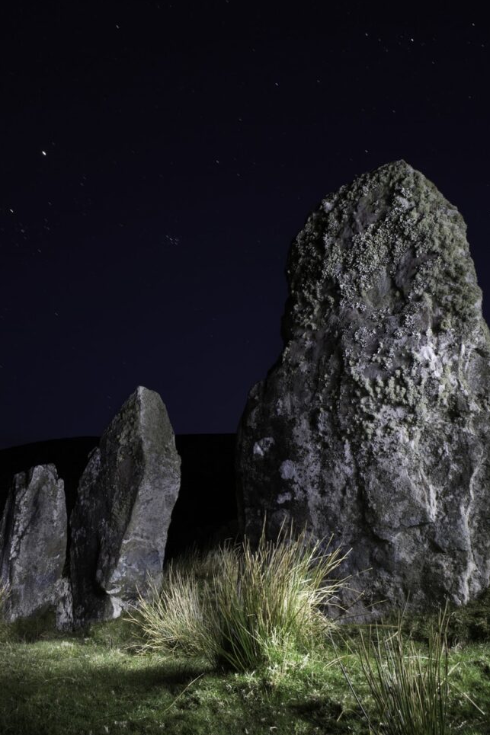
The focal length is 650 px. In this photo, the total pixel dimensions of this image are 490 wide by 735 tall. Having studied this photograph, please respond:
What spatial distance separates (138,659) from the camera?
515 centimetres

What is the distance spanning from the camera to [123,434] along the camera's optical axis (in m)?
7.66

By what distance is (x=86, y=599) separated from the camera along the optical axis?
7.10 metres

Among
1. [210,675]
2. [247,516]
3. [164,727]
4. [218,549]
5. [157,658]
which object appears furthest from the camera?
[218,549]

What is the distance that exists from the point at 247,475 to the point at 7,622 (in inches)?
135

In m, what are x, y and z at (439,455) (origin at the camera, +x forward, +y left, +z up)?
(5.53, -1.67, -0.75)

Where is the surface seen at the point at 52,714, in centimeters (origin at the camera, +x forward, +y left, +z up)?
(377, 111, -201)

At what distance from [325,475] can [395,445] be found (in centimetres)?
67

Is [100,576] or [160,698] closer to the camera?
[160,698]

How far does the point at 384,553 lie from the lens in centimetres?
547

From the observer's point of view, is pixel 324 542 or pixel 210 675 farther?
pixel 324 542

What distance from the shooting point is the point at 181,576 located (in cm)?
755

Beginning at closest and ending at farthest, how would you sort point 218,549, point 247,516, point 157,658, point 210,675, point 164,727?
point 164,727
point 210,675
point 157,658
point 247,516
point 218,549

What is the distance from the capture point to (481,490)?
18.0 ft

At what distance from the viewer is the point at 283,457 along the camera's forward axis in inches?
237

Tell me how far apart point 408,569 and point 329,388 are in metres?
1.70

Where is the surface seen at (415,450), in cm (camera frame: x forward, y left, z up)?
(556, -147, -72)

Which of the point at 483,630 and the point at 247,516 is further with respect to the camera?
the point at 247,516

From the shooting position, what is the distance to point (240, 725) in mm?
3347

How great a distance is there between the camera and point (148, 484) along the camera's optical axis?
7247 mm

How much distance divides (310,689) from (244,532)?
2.45 metres

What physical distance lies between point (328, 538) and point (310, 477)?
1.81ft

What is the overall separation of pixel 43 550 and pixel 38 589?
0.47 metres
